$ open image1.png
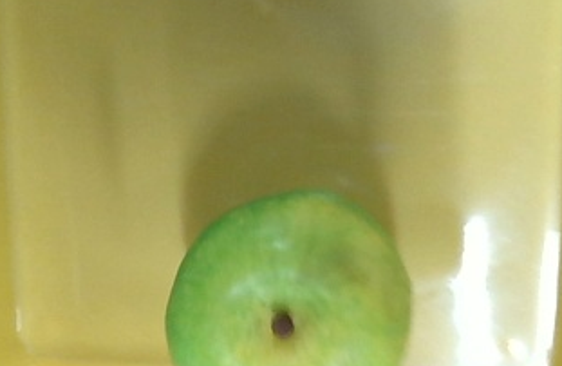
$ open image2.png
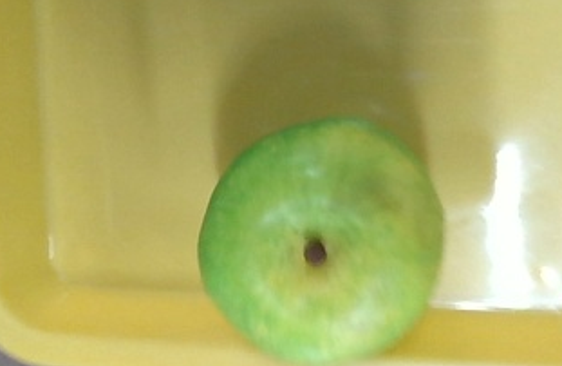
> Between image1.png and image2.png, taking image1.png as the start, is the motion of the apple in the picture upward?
yes
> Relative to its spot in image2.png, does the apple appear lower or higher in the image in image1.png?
lower
